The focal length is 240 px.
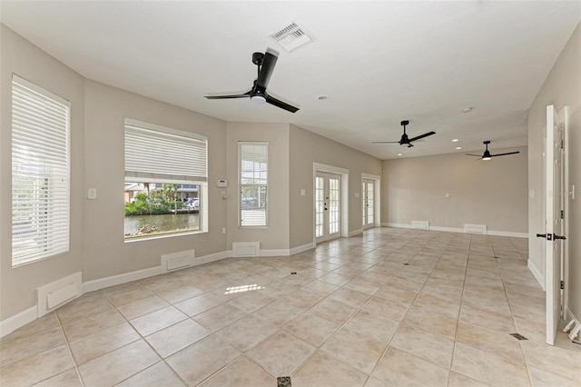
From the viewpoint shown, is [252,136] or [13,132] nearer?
[13,132]

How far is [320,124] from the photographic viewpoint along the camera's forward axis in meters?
5.41

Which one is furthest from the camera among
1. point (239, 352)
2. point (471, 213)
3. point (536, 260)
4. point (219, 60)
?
point (471, 213)

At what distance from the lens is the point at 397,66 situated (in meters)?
2.93

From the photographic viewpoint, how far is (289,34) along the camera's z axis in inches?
92.0

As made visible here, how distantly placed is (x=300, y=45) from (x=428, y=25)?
1238mm

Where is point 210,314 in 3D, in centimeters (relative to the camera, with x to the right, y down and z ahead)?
(-90, 136, 265)

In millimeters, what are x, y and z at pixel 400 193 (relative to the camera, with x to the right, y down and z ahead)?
(4511, -19, 9656)

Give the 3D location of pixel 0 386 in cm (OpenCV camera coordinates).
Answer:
(-203, 135, 165)

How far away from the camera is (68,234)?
9.97 feet

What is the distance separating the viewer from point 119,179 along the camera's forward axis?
3604mm

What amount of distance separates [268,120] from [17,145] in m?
3.66

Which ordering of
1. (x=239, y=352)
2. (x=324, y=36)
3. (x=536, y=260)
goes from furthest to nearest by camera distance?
1. (x=536, y=260)
2. (x=324, y=36)
3. (x=239, y=352)

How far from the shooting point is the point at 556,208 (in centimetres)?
238

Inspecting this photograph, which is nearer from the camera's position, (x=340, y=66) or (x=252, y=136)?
(x=340, y=66)

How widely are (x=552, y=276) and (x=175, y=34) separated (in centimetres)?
419

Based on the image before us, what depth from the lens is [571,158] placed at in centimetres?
245

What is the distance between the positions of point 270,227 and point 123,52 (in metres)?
3.74

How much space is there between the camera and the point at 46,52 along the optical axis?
272cm

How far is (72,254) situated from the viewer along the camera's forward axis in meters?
3.08

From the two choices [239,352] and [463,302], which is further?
[463,302]

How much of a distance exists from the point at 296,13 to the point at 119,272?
4134 mm

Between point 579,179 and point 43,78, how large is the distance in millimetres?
5730
